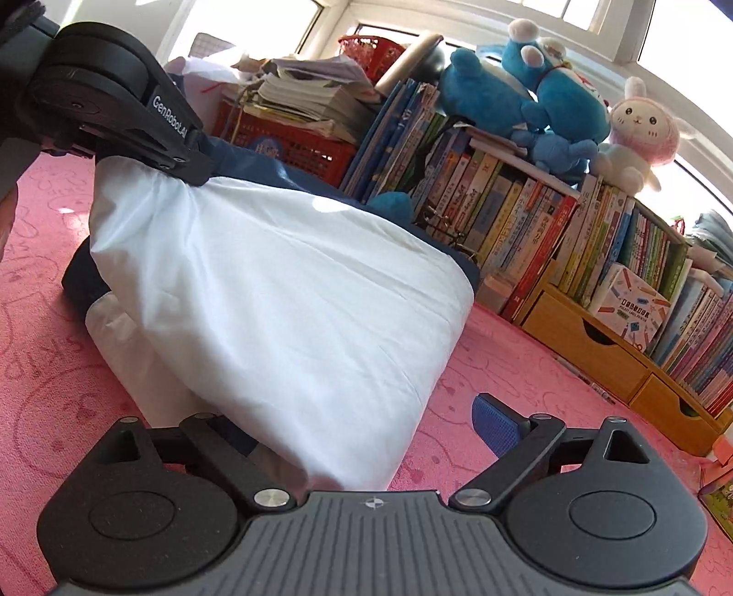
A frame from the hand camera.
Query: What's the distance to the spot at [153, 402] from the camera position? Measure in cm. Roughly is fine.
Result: 11
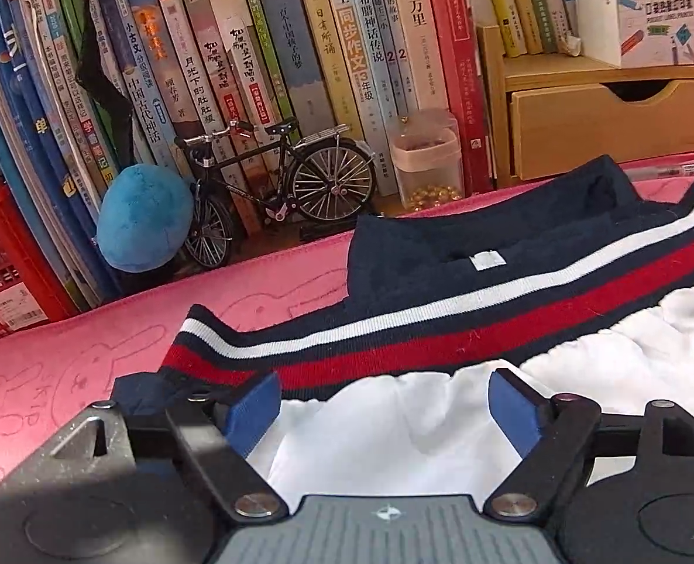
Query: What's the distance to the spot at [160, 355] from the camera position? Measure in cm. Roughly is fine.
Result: 26
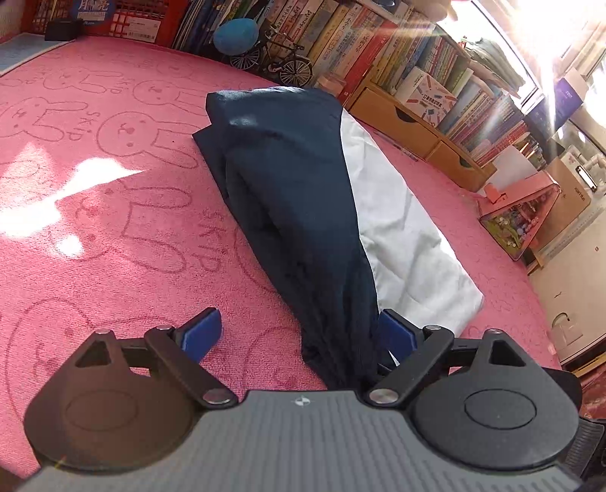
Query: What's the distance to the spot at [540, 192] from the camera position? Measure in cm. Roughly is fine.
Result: 50
